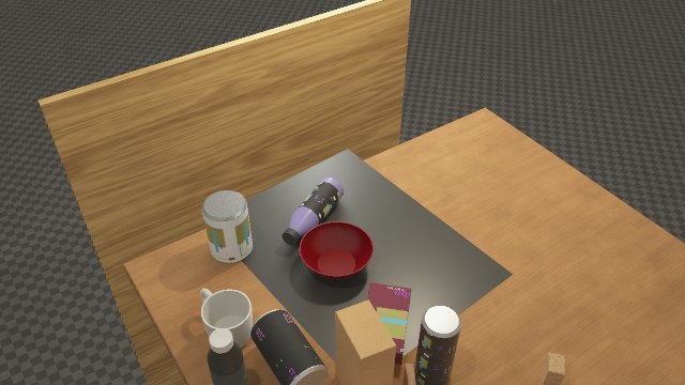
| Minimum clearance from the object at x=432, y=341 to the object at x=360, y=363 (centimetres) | 5.4 |
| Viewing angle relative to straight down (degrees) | 48 |
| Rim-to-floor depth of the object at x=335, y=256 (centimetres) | 4.1 |
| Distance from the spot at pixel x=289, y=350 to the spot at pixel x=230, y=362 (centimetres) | 9.2 |
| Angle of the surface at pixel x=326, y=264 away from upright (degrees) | 90 |
